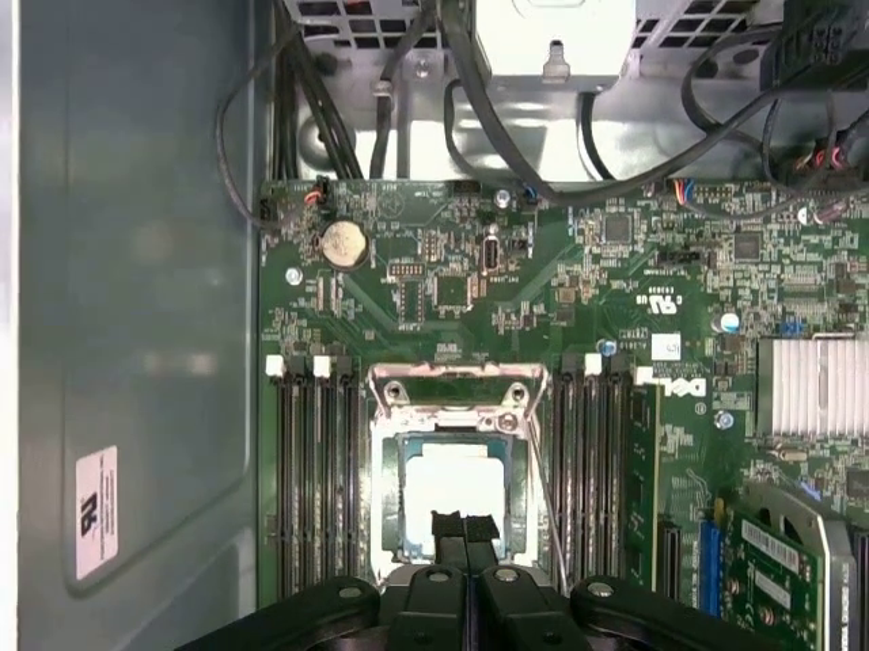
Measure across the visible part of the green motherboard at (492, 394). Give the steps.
True span: about 22.8 cm
Endpoints: (260, 391), (758, 399)
Span in the image = sqrt((758 - 260)^2 + (399 - 391)^2) = 498 px
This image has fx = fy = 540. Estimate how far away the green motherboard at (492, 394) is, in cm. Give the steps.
Distance from the camera = focal length * true span / span in the image = 540 * 22.8 / 498 = 24.7 cm
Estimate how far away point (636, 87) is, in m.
0.256
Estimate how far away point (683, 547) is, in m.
0.244
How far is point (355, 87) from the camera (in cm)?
26.3
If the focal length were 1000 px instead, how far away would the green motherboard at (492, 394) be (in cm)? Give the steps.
Distance from the camera = focal length * true span / span in the image = 1000 * 22.8 / 498 = 45.8 cm
